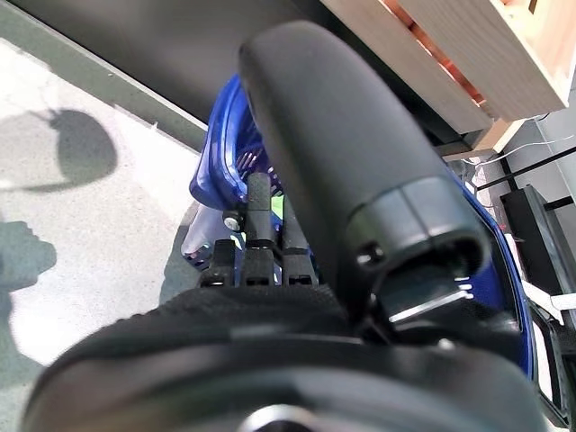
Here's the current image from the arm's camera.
For point 494,22 and point 78,120, whose distance to the camera is larger?
Answer:
point 78,120
Depth reading at point 52,223?
Answer:
40.9 centimeters
Report the depth value at point 491,127.
Answer:
39.6 centimeters
What depth would a depth sensor at the camera report for point 487,136?
Answer:
40.1 centimeters
